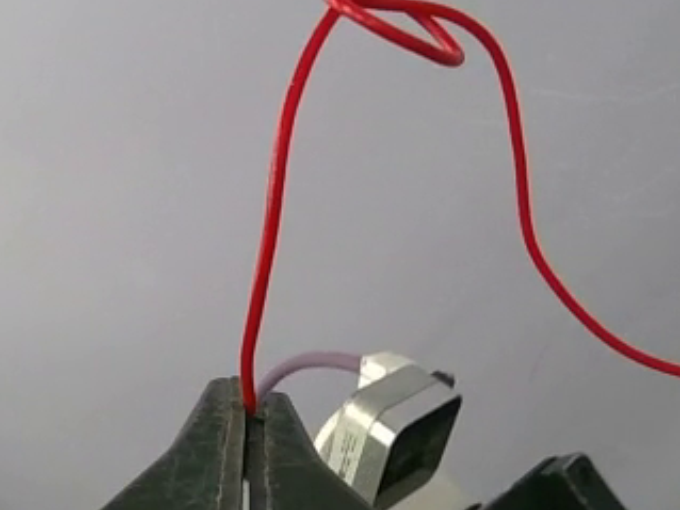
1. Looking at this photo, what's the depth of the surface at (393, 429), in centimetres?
27.6 cm.
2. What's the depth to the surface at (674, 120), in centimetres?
62.5 cm from the camera.
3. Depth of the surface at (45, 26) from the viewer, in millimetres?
Estimated at 565 mm.
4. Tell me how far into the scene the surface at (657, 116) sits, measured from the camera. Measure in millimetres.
Somewhere near 622 mm.
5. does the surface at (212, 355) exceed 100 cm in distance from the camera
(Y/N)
N
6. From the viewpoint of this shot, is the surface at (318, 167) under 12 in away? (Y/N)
N
